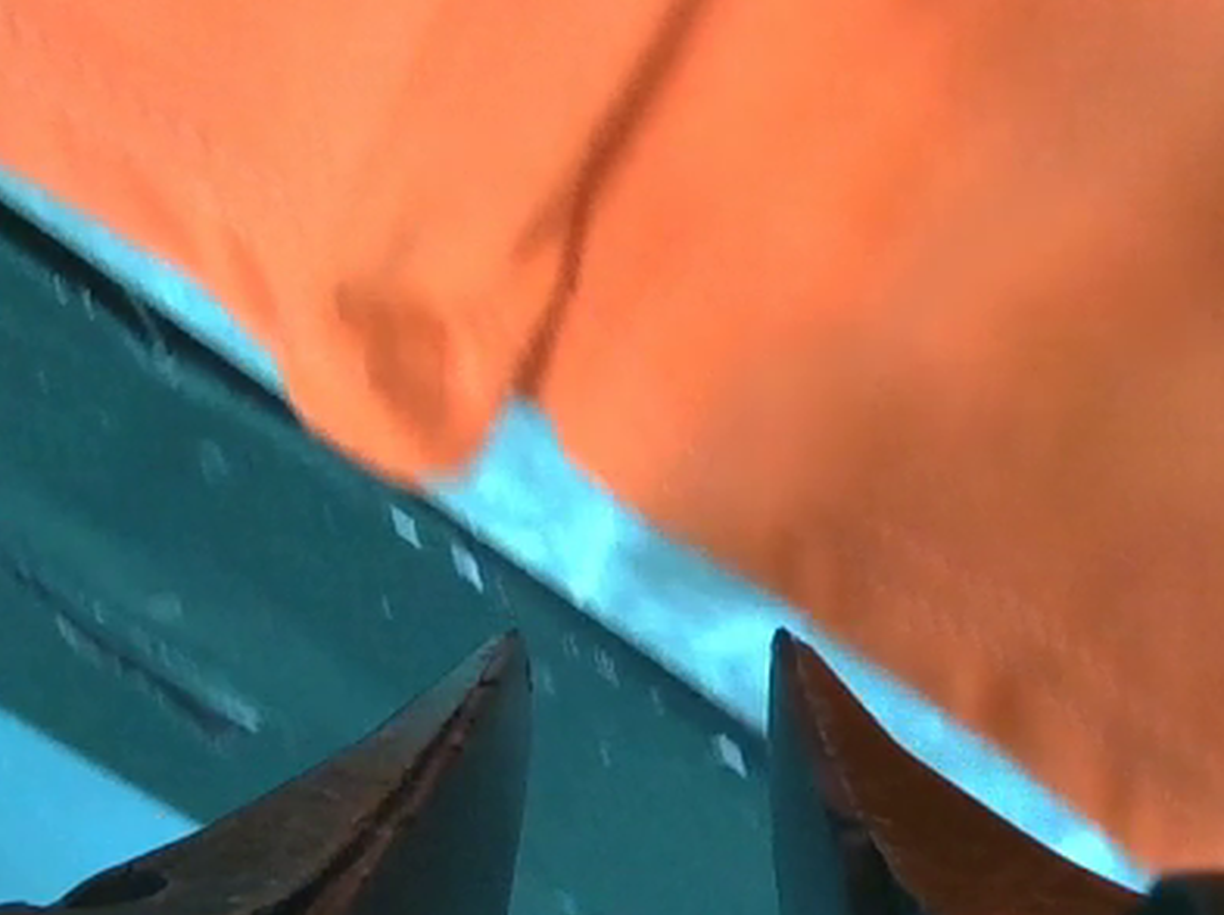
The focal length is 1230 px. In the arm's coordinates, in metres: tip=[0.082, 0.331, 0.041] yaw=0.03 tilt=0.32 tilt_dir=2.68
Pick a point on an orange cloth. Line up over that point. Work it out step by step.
Orange cloth: at (1069, 216)
Spot straight below the gripper: (706, 525)
Offset right in the image: about 0.039 m
Offset up in the image: about 0.053 m
Image right, in the arm's axes = (cos(yaw), sin(yaw)) = (cos(0.03), sin(0.03)) = (1.000, 0.030)
Image up, in the arm's axes = (-sin(yaw), cos(yaw)) = (-0.030, 1.000)
Move = offset right * image right + offset up * image up = 0.039 * (1.000, 0.030) + 0.053 * (-0.030, 1.000) = (0.037, 0.054) m
Goal = tip + move = (0.082, 0.331) + (0.037, 0.054) = (0.119, 0.385) m
Length of the move = sqrt(0.037^2 + 0.054^2) = 0.065 m
Already lined up (within 0.02 m)? 0.065 >= 0.02, so no
